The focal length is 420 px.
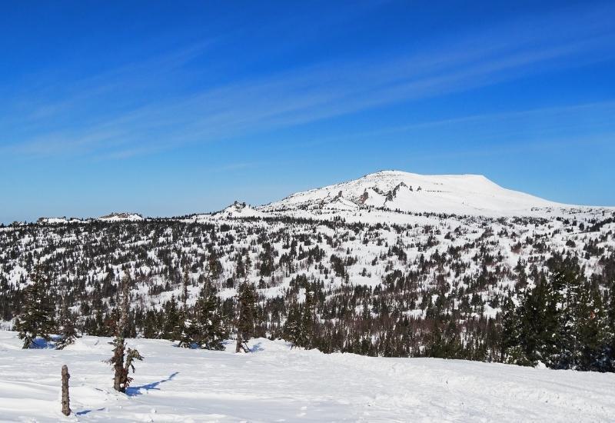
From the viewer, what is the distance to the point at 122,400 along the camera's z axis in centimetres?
1898

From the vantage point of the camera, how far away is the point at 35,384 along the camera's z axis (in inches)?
766

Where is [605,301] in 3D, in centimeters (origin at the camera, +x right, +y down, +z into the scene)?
(5202, 1564, 7269)

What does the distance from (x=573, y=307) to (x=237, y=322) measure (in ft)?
156

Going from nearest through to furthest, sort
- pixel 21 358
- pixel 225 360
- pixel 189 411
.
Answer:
pixel 189 411 < pixel 21 358 < pixel 225 360

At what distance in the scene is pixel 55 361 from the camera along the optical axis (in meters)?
31.2

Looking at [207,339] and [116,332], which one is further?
[207,339]

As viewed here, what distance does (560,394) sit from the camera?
2630 centimetres

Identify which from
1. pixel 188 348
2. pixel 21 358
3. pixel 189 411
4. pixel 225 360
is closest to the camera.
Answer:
pixel 189 411

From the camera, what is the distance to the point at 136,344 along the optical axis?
47000mm

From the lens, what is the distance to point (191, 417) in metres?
16.5

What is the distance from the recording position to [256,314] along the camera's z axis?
2395 inches

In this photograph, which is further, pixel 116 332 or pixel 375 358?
pixel 375 358

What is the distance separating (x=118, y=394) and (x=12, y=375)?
7.62 metres

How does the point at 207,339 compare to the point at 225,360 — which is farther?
the point at 207,339

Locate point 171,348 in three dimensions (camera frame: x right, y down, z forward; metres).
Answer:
(-15.56, 15.74, 47.75)

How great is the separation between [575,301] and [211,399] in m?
57.6

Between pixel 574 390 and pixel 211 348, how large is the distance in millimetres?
42167

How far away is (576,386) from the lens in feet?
98.4

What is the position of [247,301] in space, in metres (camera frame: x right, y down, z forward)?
(-8.15, 12.26, 56.97)

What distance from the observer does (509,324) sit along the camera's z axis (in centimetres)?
6303

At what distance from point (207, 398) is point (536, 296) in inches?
2116

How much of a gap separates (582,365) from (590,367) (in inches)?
39.3
